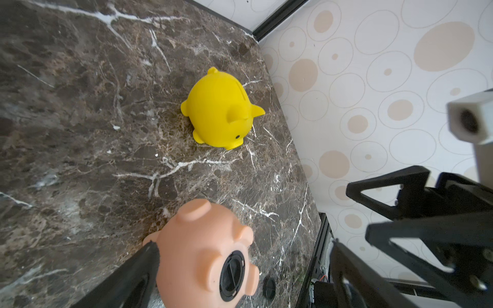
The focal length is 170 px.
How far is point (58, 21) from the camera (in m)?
0.199
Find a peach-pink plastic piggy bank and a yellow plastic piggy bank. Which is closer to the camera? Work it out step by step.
Peach-pink plastic piggy bank: pixel (208, 274), depth ~ 15.1 cm
Yellow plastic piggy bank: pixel (218, 107), depth ~ 25.2 cm
Depths: 15.1 < 25.2
Answer: peach-pink plastic piggy bank
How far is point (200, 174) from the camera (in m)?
0.297
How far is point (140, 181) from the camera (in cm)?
22.3
